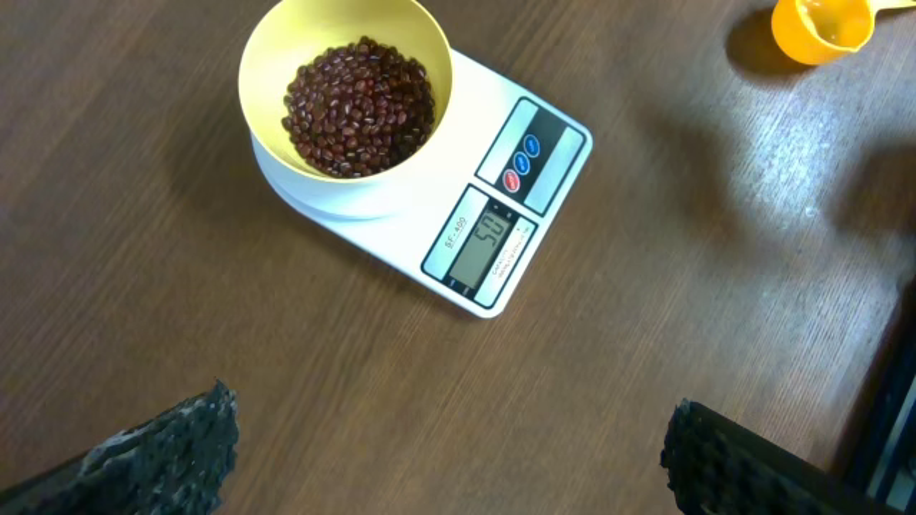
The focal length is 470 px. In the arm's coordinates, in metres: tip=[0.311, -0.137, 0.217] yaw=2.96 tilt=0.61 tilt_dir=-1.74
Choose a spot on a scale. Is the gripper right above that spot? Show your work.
Scale: pixel (460, 238)
Where the gripper would land: (460, 358)
Offset right in the image ≈ 0.000 m
Offset up in the image ≈ 0.080 m
Image right, in the arm's axes = (cos(yaw), sin(yaw)) = (cos(2.96), sin(2.96)) = (-0.984, 0.181)
Image up, in the arm's axes = (-sin(yaw), cos(yaw)) = (-0.181, -0.984)
Move = offset right × image right + offset up × image up = 0.000 × (-0.984, 0.181) + 0.080 × (-0.181, -0.984) = (-0.014, -0.079) m
Target = tip + move = (0.311, -0.137) + (-0.014, -0.079) = (0.297, -0.216) m
Distance to move = √((-0.014)² + (-0.079)²) = 0.080 m
Lined up (within 0.02 m)? 0.080 ≥ 0.02, so no
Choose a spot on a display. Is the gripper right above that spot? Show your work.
Display: pixel (491, 229)
Where the gripper would land: (460, 358)
Offset right in the image ≈ 0.021 m
Offset up in the image ≈ 0.086 m
Image right, in the arm's axes = (cos(yaw), sin(yaw)) = (cos(2.96), sin(2.96)) = (-0.984, 0.181)
Image up, in the arm's axes = (-sin(yaw), cos(yaw)) = (-0.181, -0.984)
Move = offset right × image right + offset up × image up = 0.021 × (-0.984, 0.181) + 0.086 × (-0.181, -0.984) = (-0.036, -0.081) m
Target = tip + move = (0.311, -0.137) + (-0.036, -0.081) = (0.275, -0.218) m
Distance to move = √((-0.036)² + (-0.081)²) = 0.089 m
Lined up (within 0.02 m)? 0.089 ≥ 0.02, so no
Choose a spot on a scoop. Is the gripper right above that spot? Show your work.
Scoop: pixel (822, 27)
Where the gripper would land: (460, 358)
Offset right in the image ≈ 0.272 m
Offset up in the image ≈ 0.247 m
Image right, in the arm's axes = (cos(yaw), sin(yaw)) = (cos(2.96), sin(2.96)) = (-0.984, 0.181)
Image up, in the arm's axes = (-sin(yaw), cos(yaw)) = (-0.181, -0.984)
Move = offset right × image right + offset up × image up = 0.272 × (-0.984, 0.181) + 0.247 × (-0.181, -0.984) = (-0.312, -0.194) m
Target = tip + move = (0.311, -0.137) + (-0.312, -0.194) = (-0.001, -0.331) m
Distance to move = √((-0.312)² + (-0.194)²) = 0.367 m
Lined up (within 0.02 m)? 0.367 ≥ 0.02, so no
